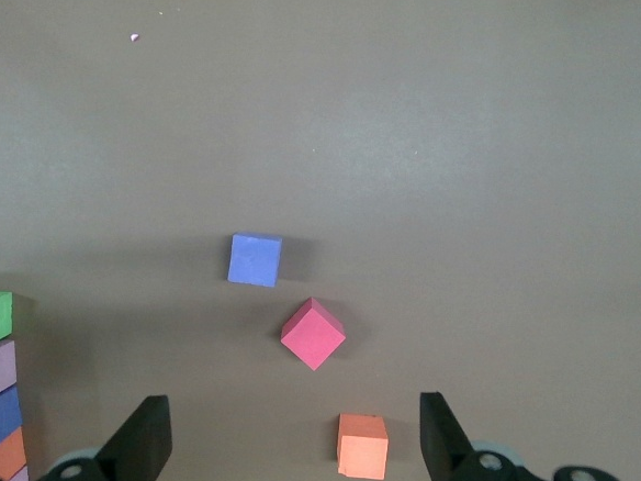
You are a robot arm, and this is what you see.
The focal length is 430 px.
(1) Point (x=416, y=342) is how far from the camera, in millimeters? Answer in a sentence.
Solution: The distance from the camera to point (x=416, y=342) is 598 millimeters.
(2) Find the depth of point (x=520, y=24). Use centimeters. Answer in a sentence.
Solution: Point (x=520, y=24) has a depth from the camera of 54.9 centimeters.
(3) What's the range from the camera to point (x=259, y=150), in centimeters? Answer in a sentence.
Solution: Looking through the camera, point (x=259, y=150) is about 56.5 centimeters away.
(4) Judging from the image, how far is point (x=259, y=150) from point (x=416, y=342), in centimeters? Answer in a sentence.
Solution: As the crow flies, point (x=259, y=150) to point (x=416, y=342) is 34.2 centimeters.
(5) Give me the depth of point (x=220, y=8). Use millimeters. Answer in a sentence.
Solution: Measured from the camera, point (x=220, y=8) is 544 millimeters away.
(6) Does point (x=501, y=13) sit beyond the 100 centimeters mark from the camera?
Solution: No.
